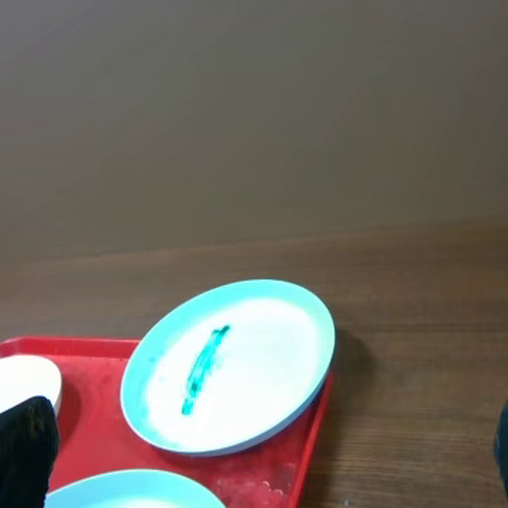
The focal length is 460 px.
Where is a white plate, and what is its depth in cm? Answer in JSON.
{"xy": [263, 371], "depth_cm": 37.5}
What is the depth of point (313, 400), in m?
0.35
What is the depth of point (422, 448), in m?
0.30
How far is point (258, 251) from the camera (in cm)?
63.2
